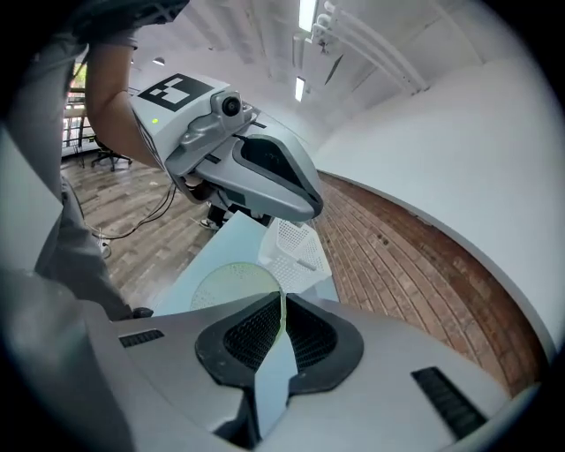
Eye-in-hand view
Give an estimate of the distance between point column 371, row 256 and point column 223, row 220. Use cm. 156.2 cm.
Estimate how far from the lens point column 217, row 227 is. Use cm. 159.3 cm.
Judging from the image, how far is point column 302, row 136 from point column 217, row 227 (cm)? 406.8 cm.
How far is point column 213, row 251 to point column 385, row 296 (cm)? 82.4 cm.
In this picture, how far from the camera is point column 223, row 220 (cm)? 158.3 cm.
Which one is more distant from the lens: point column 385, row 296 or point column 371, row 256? Point column 371, row 256.
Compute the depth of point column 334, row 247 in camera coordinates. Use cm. 111.4 cm.
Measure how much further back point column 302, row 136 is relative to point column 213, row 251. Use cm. 341.1 cm.
